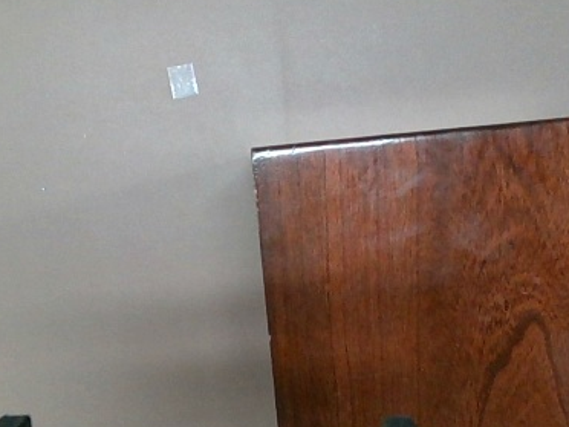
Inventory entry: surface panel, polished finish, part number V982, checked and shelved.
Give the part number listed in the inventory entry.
The part number listed is V982.
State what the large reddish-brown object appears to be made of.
It appears to be made of wood, or to have a wood-grain finish.
How far from the point at 485,338 is the spot at 403,49, in millimeters?
294 mm
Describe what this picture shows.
The corner of a glossy reddish-brown wooden panel or tabletop lies against a plain grey surface, with a small pale square patch to its upper left and dark tips at the bottom edge.
Which is the closer of the two, the point at 485,338 or the spot at 551,106?
the point at 485,338
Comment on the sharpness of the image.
Slightly soft and grainy
In this photo, does the spot at 236,98 lie less than 1000 mm from the point the shot was taken from? True or false?
true
